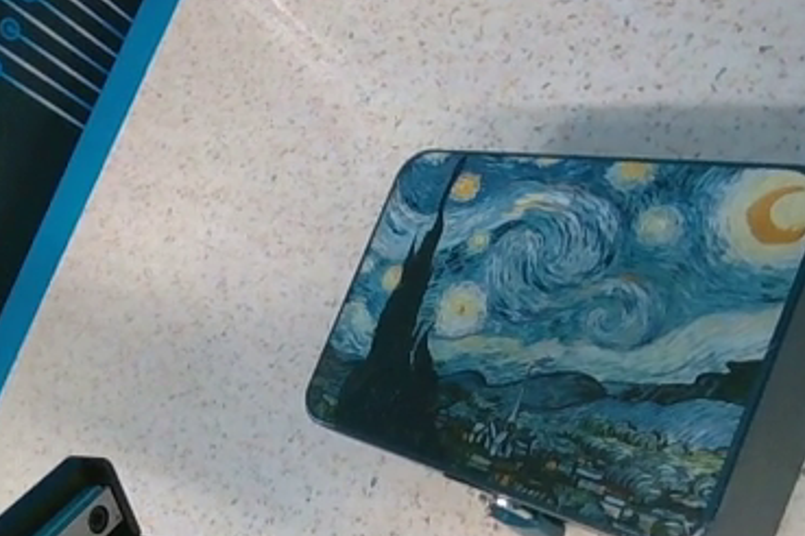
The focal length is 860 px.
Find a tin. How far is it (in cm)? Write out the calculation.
Location: (570, 332)
Edges: (515, 527), (658, 159)
Apparent size = √((658 - 515)² + (527 - 159)²) = 395 px
True size ≈ 14.5 cm
Depth = focal length · true size / apparent size = 860 · 14.5 / 395 = 31.6 cm
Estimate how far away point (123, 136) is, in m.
0.71
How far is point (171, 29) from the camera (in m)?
0.72
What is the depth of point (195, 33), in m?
0.69
